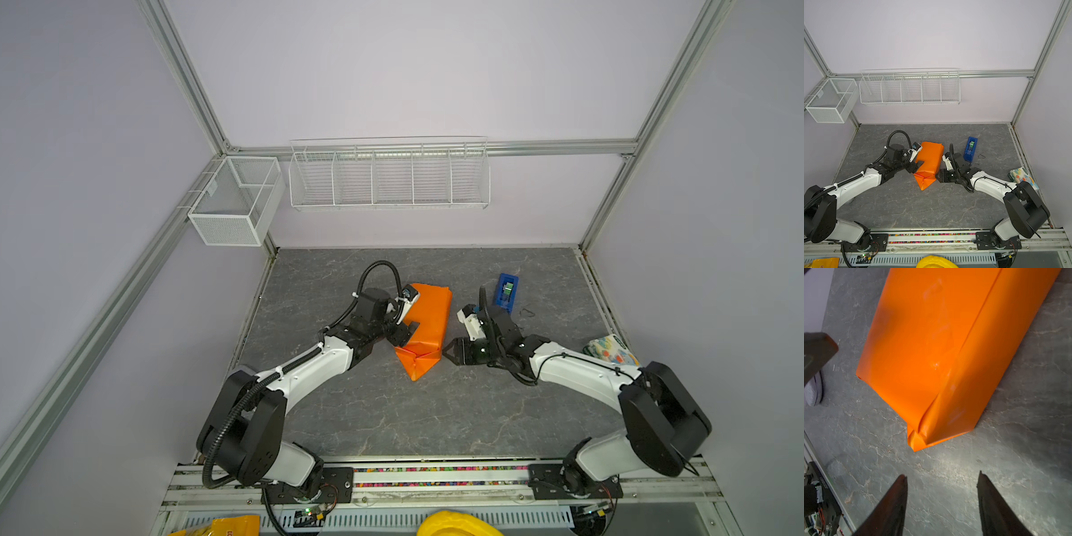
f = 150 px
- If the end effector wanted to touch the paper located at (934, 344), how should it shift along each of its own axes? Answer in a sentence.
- Shift 0.004 meters to the left, 0.070 meters up and 0.052 meters forward.
